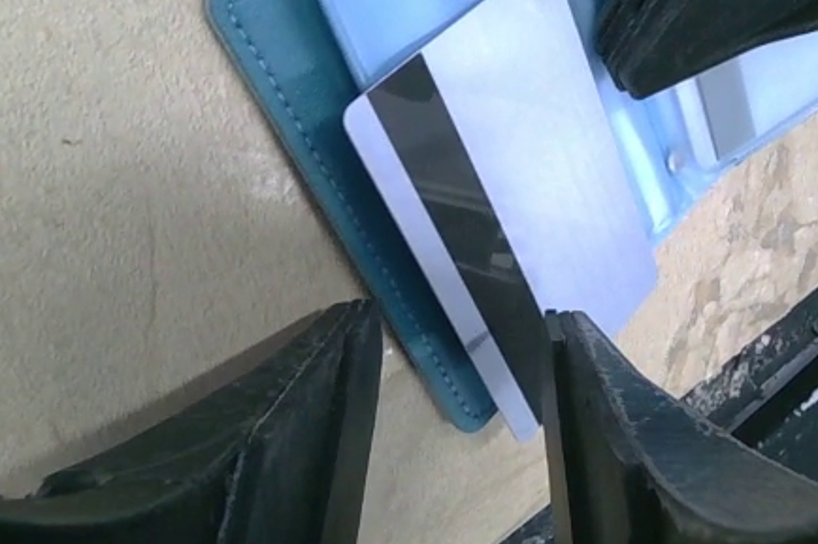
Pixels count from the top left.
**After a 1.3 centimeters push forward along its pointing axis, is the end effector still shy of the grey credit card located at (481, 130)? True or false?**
true

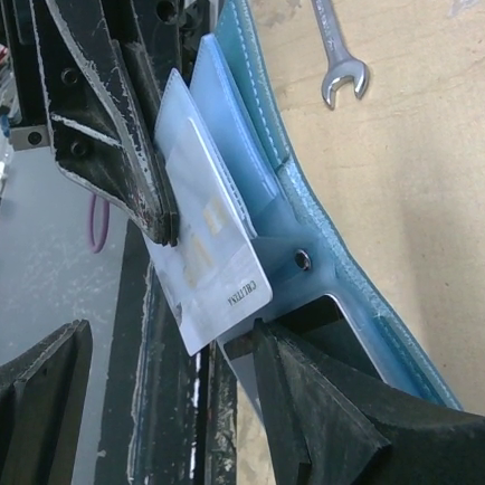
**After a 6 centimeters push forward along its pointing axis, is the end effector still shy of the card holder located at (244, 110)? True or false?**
false

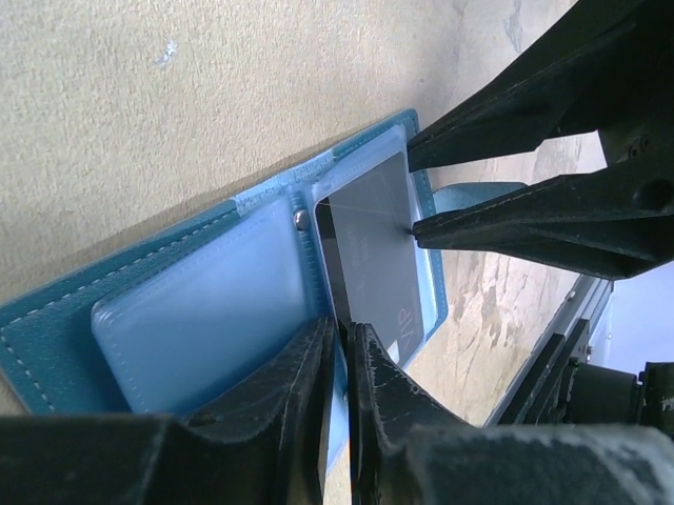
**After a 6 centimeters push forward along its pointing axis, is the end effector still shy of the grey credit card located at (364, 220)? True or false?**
false

